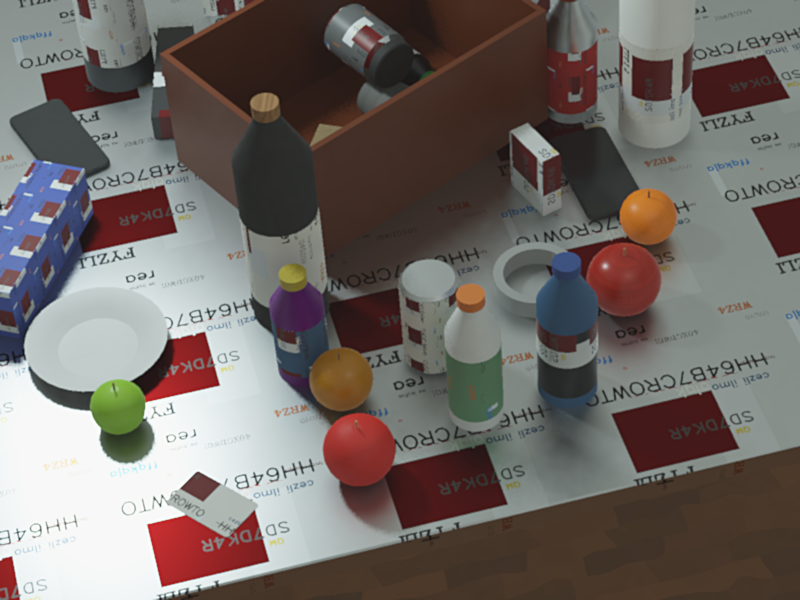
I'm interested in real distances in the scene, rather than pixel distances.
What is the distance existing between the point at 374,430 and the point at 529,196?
17.74 inches

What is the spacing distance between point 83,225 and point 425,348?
1.598ft

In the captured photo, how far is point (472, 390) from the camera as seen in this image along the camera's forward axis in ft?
8.11

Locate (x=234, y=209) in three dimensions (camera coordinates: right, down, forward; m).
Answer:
(-0.199, -0.109, 2.789)

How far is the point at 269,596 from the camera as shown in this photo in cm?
327.3

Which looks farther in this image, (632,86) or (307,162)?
(632,86)

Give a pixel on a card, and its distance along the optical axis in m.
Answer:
(212, 503), 2.471 m

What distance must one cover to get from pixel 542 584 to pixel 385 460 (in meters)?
0.88

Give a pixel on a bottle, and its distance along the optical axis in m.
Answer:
[567,335], 2.455 m

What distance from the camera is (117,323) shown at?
2.66 meters

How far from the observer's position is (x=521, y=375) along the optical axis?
2574 millimetres

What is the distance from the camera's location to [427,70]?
2.89 meters

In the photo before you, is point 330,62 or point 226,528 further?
point 330,62

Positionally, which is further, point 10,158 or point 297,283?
point 10,158

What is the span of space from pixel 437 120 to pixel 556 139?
18.3 centimetres

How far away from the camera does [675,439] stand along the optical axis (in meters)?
2.50

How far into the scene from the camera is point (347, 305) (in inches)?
104.95

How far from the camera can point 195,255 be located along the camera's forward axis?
2738mm

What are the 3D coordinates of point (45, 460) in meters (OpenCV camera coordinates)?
(-0.387, 0.175, 2.528)
